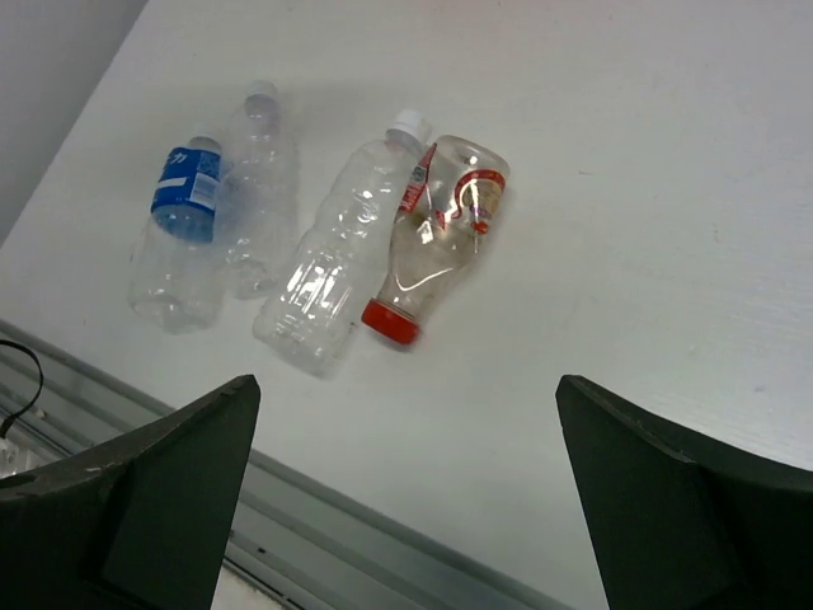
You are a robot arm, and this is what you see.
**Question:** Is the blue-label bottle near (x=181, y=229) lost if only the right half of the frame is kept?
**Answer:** yes

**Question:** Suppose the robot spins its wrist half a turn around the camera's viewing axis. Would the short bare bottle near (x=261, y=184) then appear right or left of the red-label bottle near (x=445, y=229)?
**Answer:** right

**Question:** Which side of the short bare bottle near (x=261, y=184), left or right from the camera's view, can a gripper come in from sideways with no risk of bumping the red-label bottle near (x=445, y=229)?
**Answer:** left

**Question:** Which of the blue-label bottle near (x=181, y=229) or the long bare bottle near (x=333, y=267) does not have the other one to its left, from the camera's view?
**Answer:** the blue-label bottle

